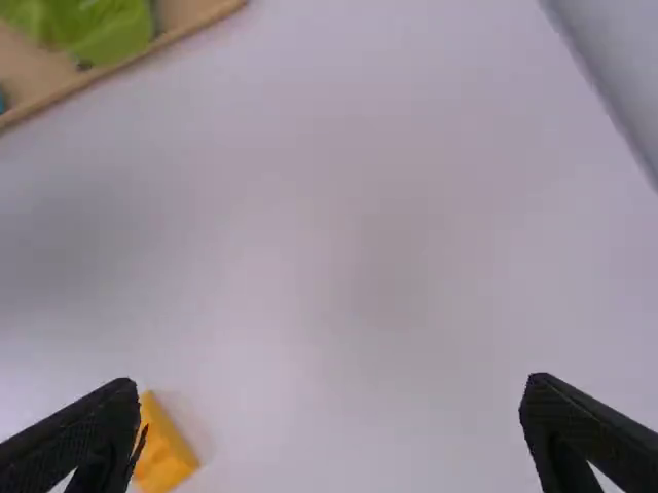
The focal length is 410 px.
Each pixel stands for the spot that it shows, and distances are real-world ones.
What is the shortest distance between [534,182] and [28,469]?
0.31 meters

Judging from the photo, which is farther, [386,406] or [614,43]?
[614,43]

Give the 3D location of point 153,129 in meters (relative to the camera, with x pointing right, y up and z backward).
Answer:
(-0.135, 0.093, -0.305)

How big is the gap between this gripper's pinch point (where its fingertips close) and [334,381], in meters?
0.19

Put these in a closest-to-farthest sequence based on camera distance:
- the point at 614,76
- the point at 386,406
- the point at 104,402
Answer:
the point at 104,402 → the point at 386,406 → the point at 614,76

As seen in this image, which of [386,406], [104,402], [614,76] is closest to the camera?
[104,402]

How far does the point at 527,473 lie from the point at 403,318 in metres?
0.13

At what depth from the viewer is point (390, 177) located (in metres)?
0.29

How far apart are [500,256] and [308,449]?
0.619ft

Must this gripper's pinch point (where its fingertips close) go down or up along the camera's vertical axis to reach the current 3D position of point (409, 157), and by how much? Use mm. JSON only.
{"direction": "up", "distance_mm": 103}

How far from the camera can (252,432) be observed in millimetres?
278

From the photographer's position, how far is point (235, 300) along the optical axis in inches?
11.36

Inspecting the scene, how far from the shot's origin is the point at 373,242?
28.8 centimetres

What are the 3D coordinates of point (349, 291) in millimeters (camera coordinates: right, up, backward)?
(13, -28, -286)

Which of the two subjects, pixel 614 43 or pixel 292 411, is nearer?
pixel 292 411

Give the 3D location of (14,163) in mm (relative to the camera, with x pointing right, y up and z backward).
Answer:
(-244, 68, -308)

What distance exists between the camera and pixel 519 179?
11.36 inches

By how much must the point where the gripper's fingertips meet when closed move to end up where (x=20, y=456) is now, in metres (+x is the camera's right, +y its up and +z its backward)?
(-0.048, 0.003, 0.034)

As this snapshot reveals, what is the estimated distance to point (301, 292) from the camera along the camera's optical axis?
0.941 feet

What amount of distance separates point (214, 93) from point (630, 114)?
0.31m

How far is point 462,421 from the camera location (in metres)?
0.27

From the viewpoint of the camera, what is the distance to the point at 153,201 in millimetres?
299

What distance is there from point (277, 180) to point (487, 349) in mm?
191

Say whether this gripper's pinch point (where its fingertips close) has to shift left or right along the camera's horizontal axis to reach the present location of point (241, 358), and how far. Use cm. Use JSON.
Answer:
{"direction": "left", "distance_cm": 6.4}

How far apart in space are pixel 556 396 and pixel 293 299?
0.716ft

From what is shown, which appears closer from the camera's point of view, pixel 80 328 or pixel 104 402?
pixel 104 402

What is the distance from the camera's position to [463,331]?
27.9 centimetres
